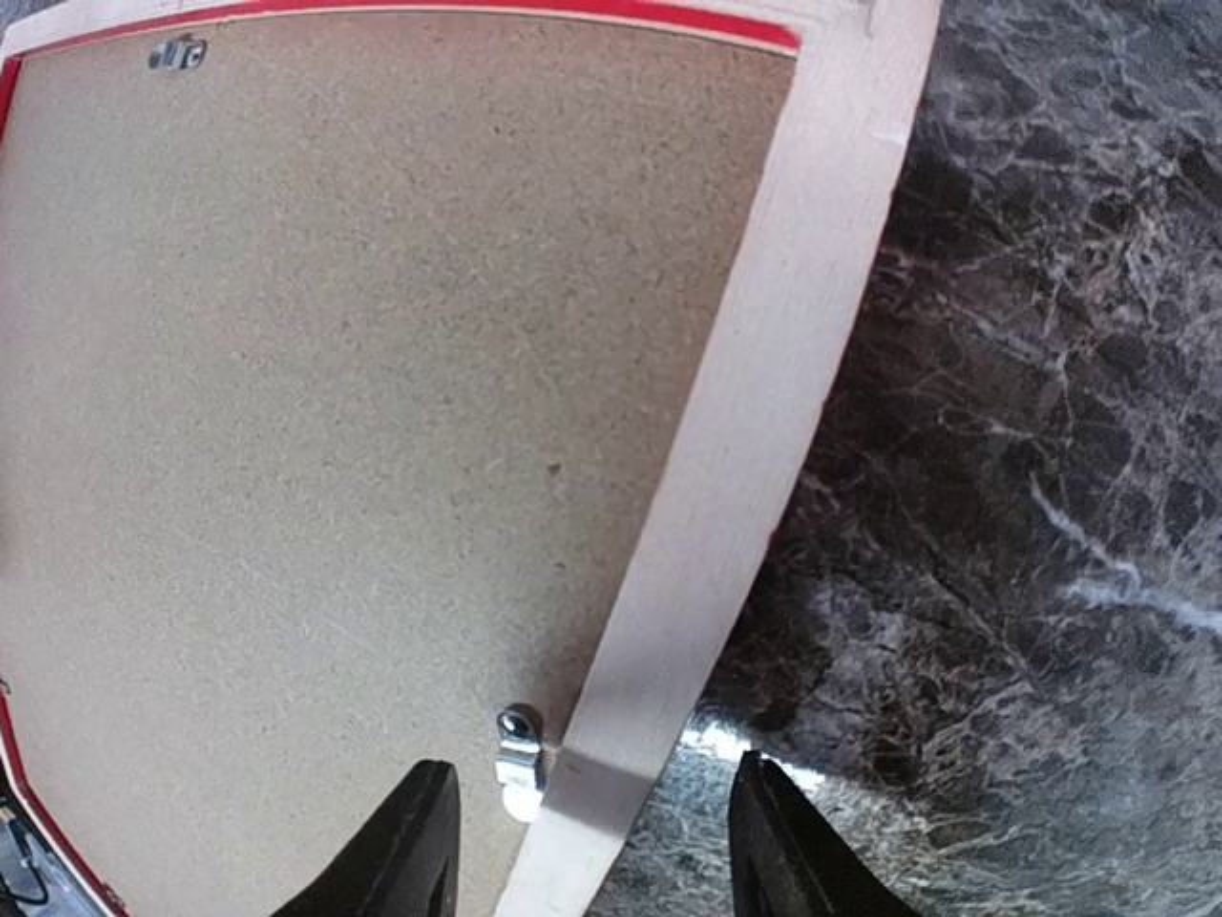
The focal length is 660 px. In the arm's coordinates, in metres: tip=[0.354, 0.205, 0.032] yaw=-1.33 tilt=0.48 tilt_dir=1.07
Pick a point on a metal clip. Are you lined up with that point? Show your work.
Metal clip: at (520, 725)
Going straight down, the gripper lands at: (630, 741)
Error right in the picture ≈ -0.022 m
Error up in the picture ≈ -0.001 m
Picture right, in the arm's axes = (cos(yaw), sin(yaw)) = (cos(-1.33), sin(-1.33)) = (0.238, -0.971)
Picture up, in the arm's axes = (-sin(yaw), cos(yaw)) = (0.971, 0.238)
Move = error right × picture right + error up × picture up = -0.022 × (0.238, -0.971) + (-0.001) × (0.971, 0.238) = (-0.006, 0.021) m
Goal = tip + move = (0.354, 0.205) + (-0.006, 0.021) = (0.348, 0.226) m
Distance to move = √((-0.006)² + 0.021²) = 0.022 m
Lined up (within 0.02 m)? 0.022 ≥ 0.02, so no
